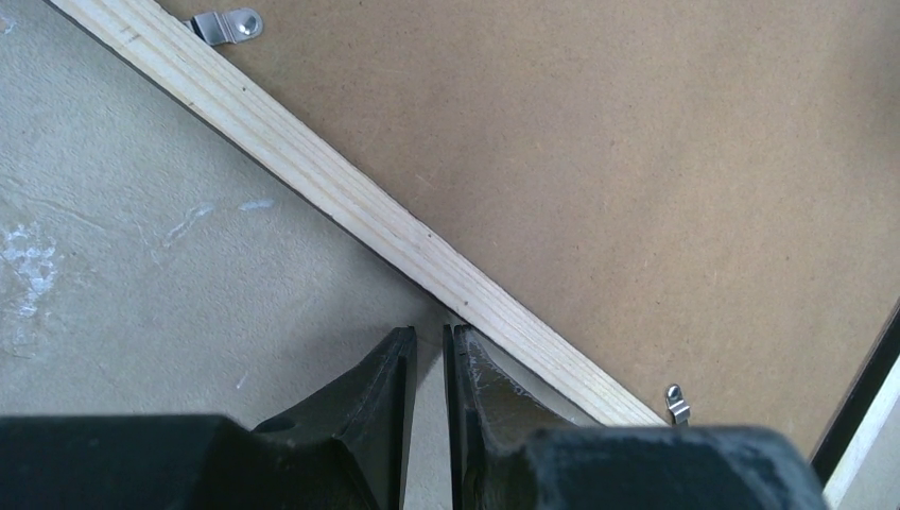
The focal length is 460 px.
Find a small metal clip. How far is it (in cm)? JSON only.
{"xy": [232, 26], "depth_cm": 12.1}
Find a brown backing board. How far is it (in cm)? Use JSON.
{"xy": [642, 149], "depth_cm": 16.6}
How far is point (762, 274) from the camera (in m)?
0.193
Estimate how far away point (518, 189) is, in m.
0.152
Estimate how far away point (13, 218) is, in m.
0.114
